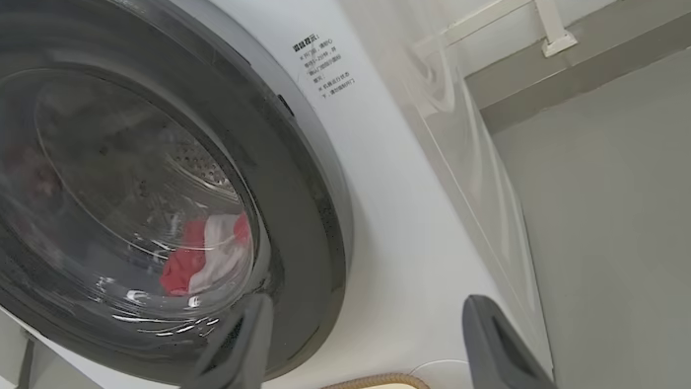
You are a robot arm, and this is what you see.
**Question:** Tell me which of point (x=584, y=153) and point (x=384, y=135) is more distant from the lens.
**Answer:** point (x=584, y=153)

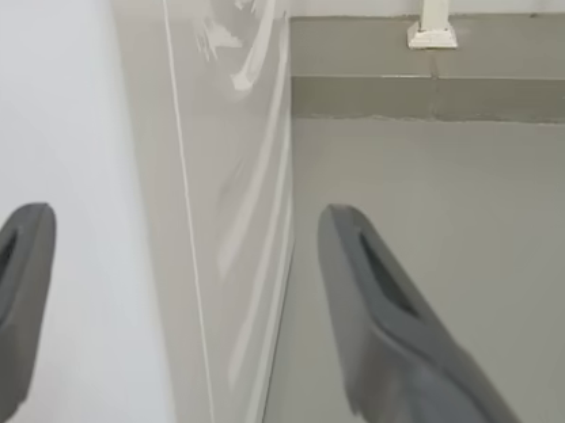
**Question:** Tell me which of point (x=212, y=404) and point (x=439, y=41) is more distant from the lens.
**Answer:** point (x=439, y=41)

